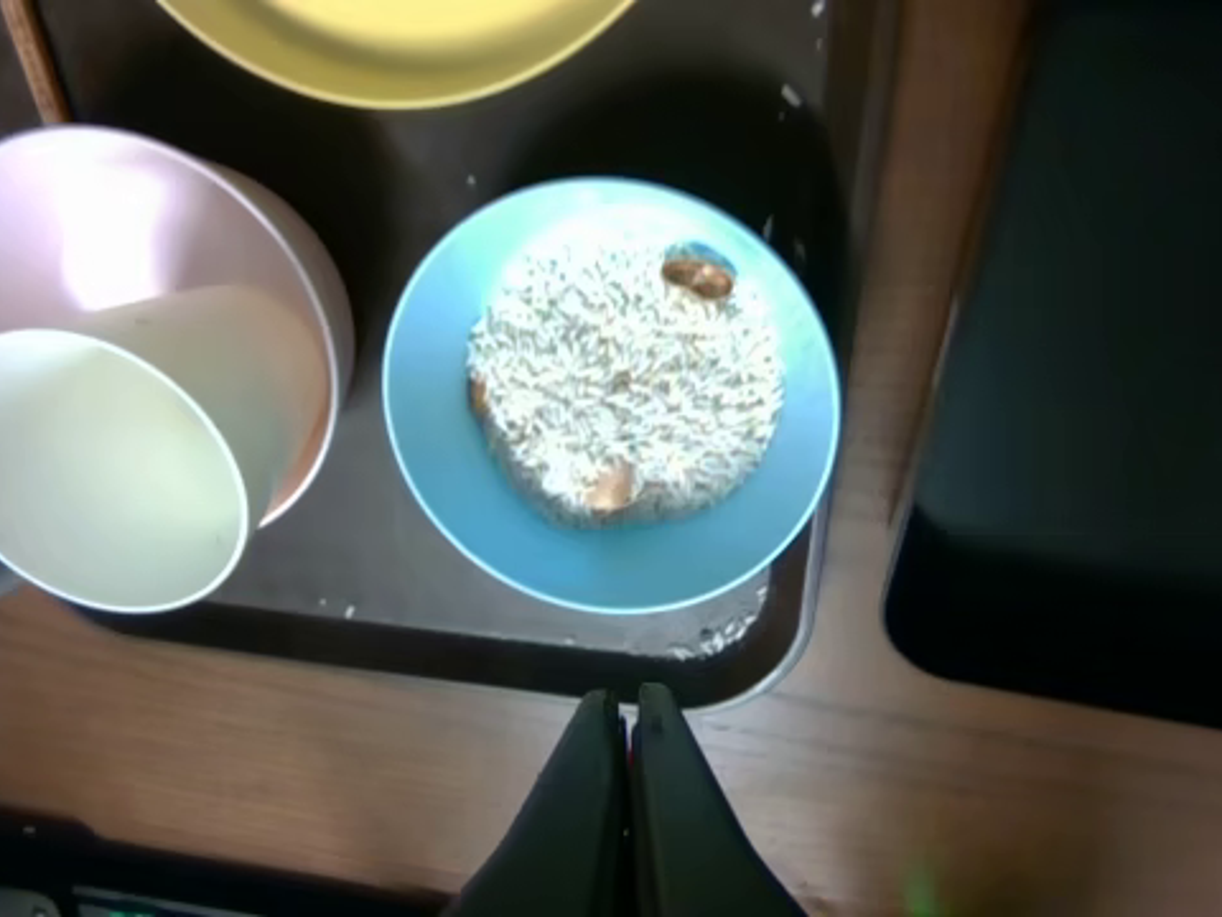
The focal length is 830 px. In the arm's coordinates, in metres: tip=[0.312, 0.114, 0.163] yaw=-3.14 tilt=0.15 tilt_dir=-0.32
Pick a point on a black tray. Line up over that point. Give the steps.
Black tray: pixel (665, 110)
Spot straight below the gripper: (699, 372)
Gap right in the image ≈ -0.013 m
Gap up in the image ≈ 0.071 m
Image right, in the arm's axes = (cos(yaw), sin(yaw)) = (cos(-3.14), sin(-3.14)) = (-1.000, -0.002)
Image up, in the arm's axes = (-sin(yaw), cos(yaw)) = (0.002, -1.000)
Move = gap right · image right + gap up · image up = -0.013 · (-1.000, -0.002) + 0.071 · (0.002, -1.000) = (0.013, -0.071) m
New position = tip + move = (0.312, 0.114) + (0.013, -0.071) = (0.325, 0.043) m
Length of the move = √(0.013² + (-0.071)²) = 0.072 m
Lined up before the move (within 0.02 m)? 0.072 ≥ 0.02, so no
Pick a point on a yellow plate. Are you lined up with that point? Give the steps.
Yellow plate: pixel (360, 52)
Spot straight below the gripper: (699, 372)
Gap right in the image ≈ -0.097 m
Gap up in the image ≈ 0.086 m
Image right, in the arm's axes = (cos(yaw), sin(yaw)) = (cos(-3.14), sin(-3.14)) = (-1.000, -0.002)
Image up, in the arm's axes = (-sin(yaw), cos(yaw)) = (0.002, -1.000)
Move = gap right · image right + gap up · image up = -0.097 · (-1.000, -0.002) + 0.086 · (0.002, -1.000) = (0.097, -0.086) m
New position = tip + move = (0.312, 0.114) + (0.097, -0.086) = (0.409, 0.028) m
Length of the move = √(0.097² + (-0.086)²) = 0.130 m
Lined up (within 0.02 m)? 0.130 ≥ 0.02, so no
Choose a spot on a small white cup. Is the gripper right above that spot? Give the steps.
Small white cup: pixel (118, 424)
Spot straight below the gripper: (699, 372)
Gap right in the image ≈ -0.147 m
Gap up in the image ≈ -0.005 m
Image right, in the arm's axes = (cos(yaw), sin(yaw)) = (cos(-3.14), sin(-3.14)) = (-1.000, -0.002)
Image up, in the arm's axes = (-sin(yaw), cos(yaw)) = (0.002, -1.000)
Move = gap right · image right + gap up · image up = -0.147 · (-1.000, -0.002) + (-0.005) · (0.002, -1.000) = (0.147, 0.005) m
New position = tip + move = (0.312, 0.114) + (0.147, 0.005) = (0.459, 0.119) m
Length of the move = √(0.147² + 0.005²) = 0.147 m
Lined up (within 0.02 m)? 0.147 ≥ 0.02, so no
